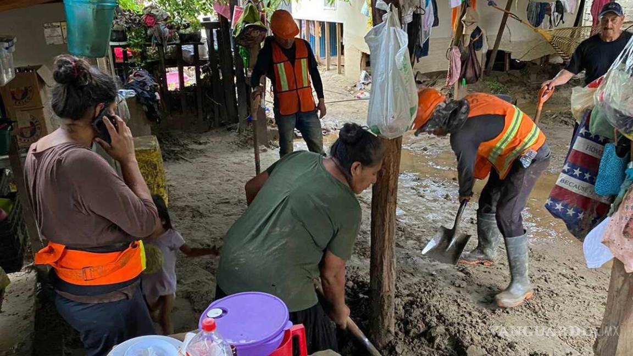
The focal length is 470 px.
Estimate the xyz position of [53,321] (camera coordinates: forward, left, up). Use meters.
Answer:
(3.14, 1.77, -0.96)

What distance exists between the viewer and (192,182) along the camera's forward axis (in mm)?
5941

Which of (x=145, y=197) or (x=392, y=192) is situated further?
(x=392, y=192)

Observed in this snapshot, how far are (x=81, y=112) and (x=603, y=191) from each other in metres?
2.00

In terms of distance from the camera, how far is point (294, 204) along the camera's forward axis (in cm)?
207

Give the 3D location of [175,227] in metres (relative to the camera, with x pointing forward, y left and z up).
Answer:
(4.59, 1.38, -0.49)

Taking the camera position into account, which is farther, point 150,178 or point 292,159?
point 150,178

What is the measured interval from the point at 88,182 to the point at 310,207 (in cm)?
88

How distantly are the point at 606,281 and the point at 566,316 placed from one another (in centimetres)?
69

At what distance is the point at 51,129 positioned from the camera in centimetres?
432

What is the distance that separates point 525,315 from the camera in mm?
3295

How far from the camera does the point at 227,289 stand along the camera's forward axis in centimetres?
224

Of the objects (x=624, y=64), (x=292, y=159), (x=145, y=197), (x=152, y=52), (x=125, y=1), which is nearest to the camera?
(x=624, y=64)

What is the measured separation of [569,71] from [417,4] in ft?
8.37

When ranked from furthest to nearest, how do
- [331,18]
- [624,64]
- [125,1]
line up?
[331,18] > [125,1] > [624,64]

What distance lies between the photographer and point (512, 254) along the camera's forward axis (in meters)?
3.38

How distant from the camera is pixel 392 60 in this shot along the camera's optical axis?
2543 mm

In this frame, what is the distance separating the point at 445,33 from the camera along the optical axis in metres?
9.86

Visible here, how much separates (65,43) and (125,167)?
4016 millimetres

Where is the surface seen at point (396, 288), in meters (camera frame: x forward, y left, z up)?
(3.62, -0.62, -0.86)

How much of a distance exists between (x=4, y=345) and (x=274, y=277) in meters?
1.85

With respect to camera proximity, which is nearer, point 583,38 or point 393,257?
point 393,257

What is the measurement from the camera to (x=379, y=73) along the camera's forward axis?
2609mm
